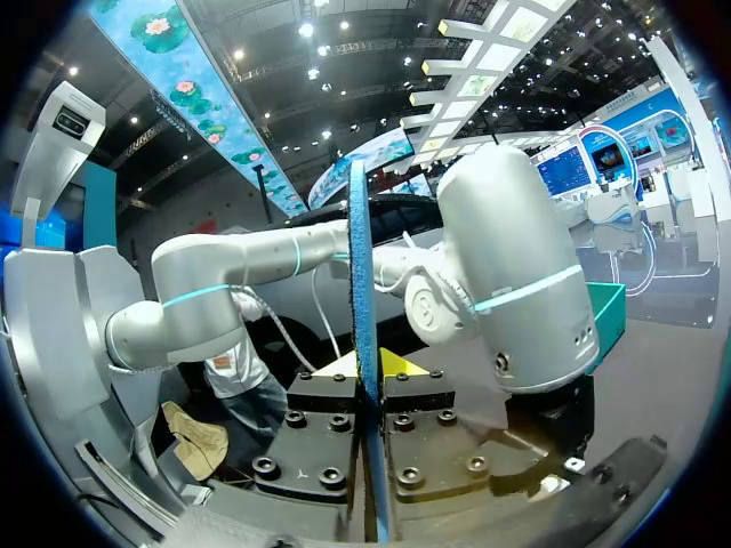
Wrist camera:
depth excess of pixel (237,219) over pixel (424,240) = 3.46 m.
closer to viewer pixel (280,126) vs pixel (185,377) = Pixel (185,377).
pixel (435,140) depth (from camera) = 6.52 m.
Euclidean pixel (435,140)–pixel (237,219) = 6.30 m.
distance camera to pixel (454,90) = 4.94 m.
